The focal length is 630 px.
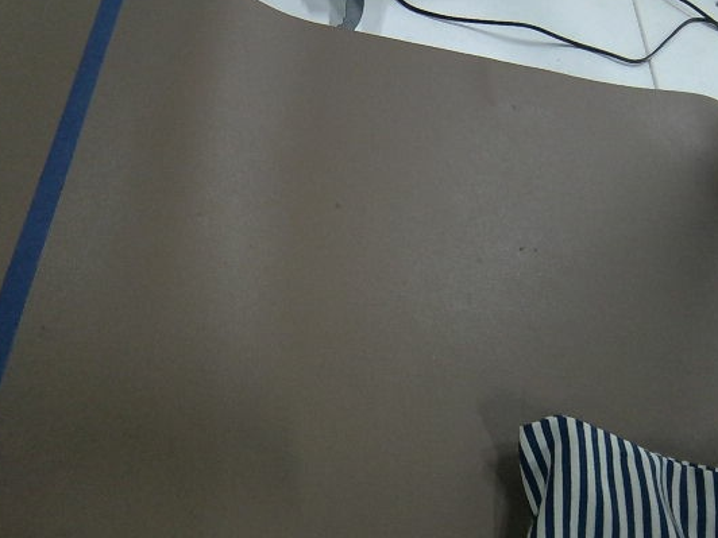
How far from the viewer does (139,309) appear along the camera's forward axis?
247 millimetres

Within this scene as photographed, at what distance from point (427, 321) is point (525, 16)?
396mm

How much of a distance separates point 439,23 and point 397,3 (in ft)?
0.128

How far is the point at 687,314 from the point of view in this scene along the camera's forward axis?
304mm

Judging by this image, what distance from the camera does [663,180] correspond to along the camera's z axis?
0.343 m

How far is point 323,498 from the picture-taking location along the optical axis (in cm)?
22.9

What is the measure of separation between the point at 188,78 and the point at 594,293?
0.221m

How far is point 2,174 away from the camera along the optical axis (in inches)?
10.30

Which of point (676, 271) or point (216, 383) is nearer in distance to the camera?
point (216, 383)

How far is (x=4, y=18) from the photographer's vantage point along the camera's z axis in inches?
11.76

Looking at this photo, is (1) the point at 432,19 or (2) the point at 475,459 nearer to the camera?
(2) the point at 475,459

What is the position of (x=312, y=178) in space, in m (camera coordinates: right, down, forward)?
(-0.022, -0.042, 0.294)

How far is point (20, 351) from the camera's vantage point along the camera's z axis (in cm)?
23.1

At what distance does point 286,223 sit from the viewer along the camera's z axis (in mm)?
280

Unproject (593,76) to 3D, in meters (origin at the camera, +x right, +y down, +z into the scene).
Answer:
(0.201, -0.166, 0.538)

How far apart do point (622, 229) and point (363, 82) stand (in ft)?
0.505

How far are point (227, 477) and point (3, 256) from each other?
0.122 meters

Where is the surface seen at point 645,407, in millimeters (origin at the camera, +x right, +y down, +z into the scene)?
(127, 61, 275)

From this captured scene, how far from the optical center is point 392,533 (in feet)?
0.750

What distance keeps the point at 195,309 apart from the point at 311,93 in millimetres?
130

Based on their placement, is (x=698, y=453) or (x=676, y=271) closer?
(x=698, y=453)

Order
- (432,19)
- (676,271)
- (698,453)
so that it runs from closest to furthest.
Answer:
(698,453)
(676,271)
(432,19)

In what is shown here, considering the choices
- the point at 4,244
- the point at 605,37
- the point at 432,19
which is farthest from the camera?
the point at 605,37
